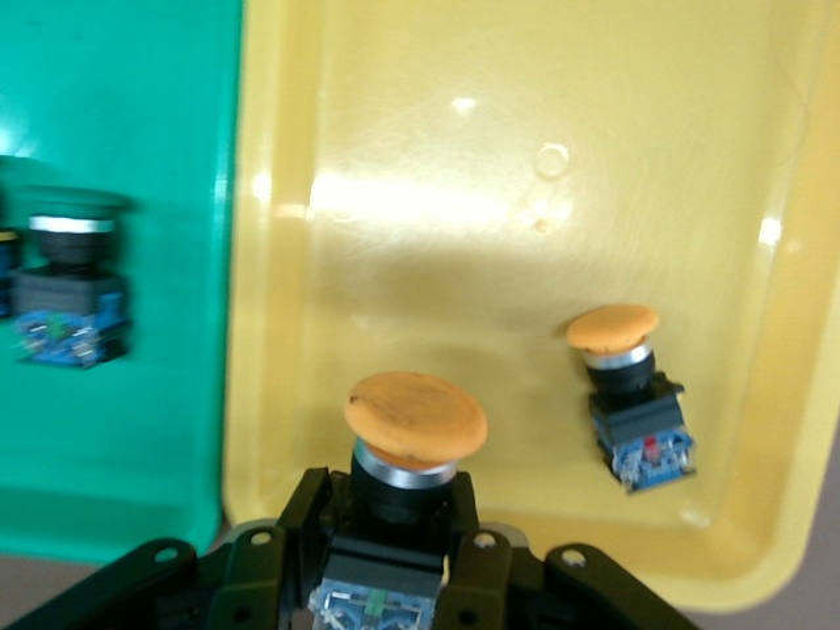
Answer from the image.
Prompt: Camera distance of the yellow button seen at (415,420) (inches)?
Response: Depth: 5.2 inches.

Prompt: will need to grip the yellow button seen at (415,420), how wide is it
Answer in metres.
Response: Approximately 0.038 metres.

